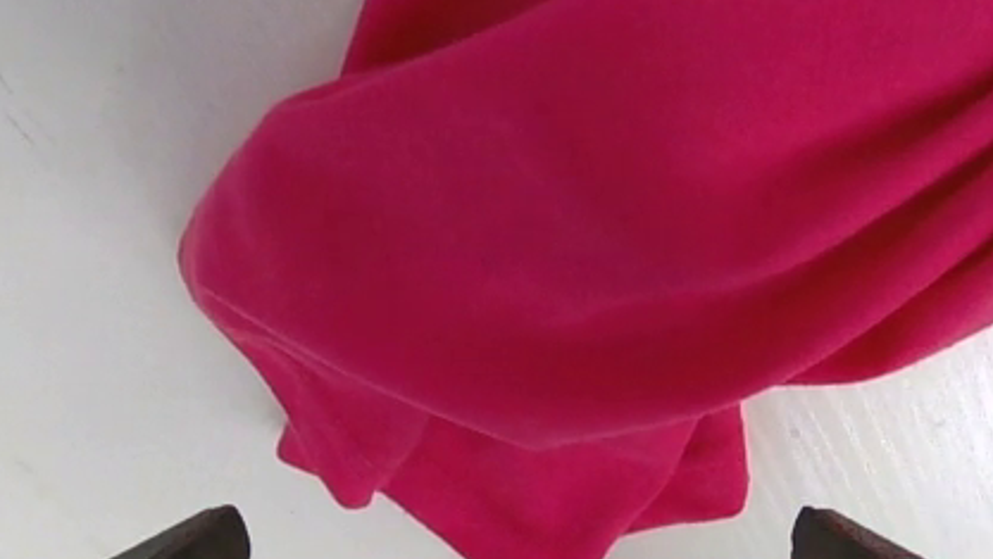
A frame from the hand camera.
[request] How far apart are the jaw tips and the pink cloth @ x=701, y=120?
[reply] 2.8 inches
